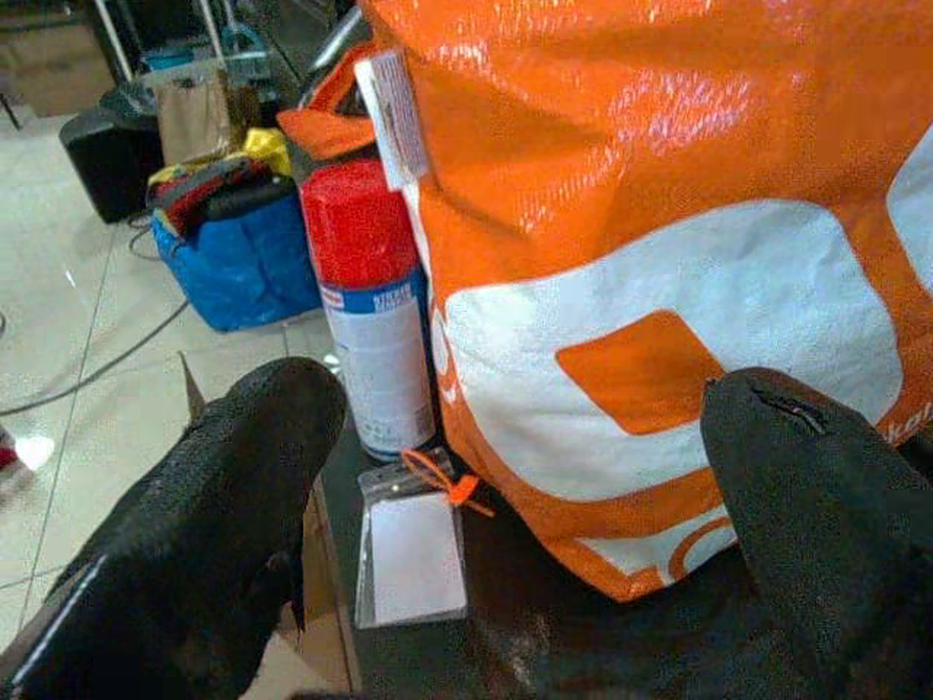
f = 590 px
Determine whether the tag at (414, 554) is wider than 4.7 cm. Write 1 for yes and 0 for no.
1
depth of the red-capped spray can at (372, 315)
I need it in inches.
Approx. 13 in.
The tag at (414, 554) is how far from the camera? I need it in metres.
Approx. 0.37 m.
